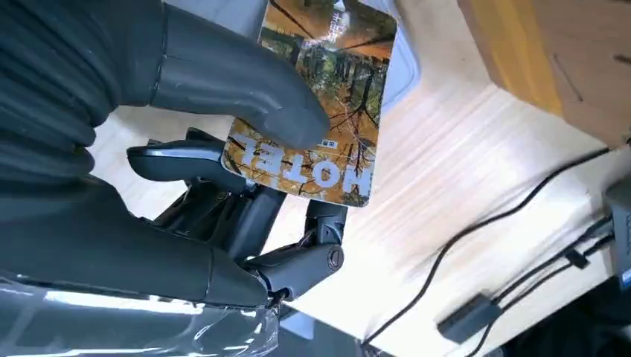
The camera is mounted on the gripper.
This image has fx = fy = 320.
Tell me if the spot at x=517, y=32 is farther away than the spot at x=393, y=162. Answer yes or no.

no

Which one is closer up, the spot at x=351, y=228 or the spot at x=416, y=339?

spot at x=351, y=228

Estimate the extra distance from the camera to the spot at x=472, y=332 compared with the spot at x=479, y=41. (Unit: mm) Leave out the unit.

210

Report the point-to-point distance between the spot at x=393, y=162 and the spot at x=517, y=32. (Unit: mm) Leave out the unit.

107

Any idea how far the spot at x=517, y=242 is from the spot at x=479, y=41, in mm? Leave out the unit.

247

